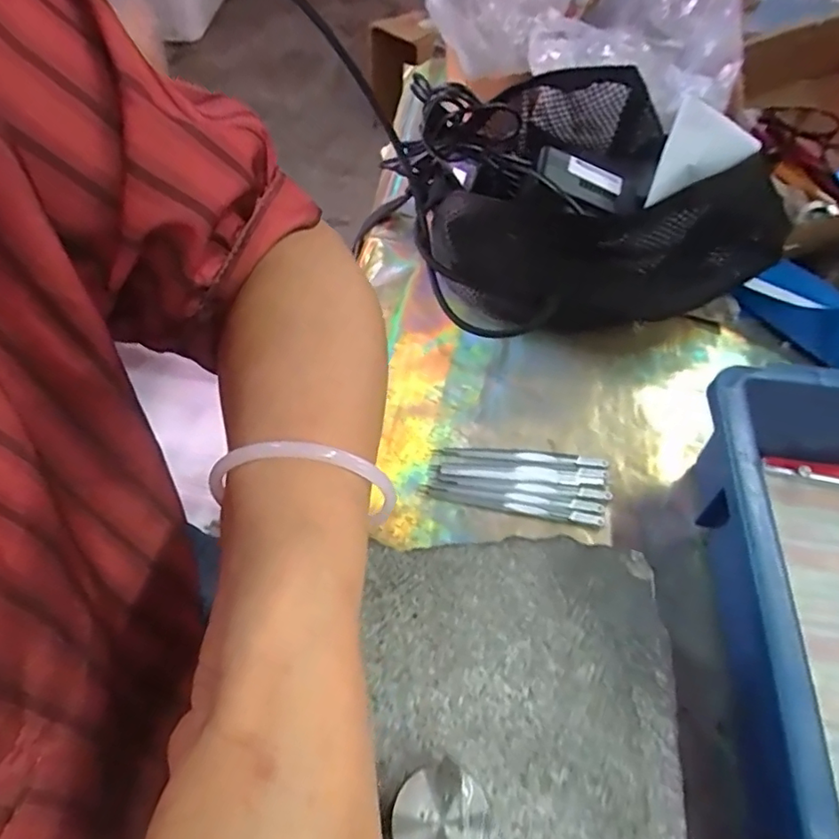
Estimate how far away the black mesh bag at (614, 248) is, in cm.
41.2
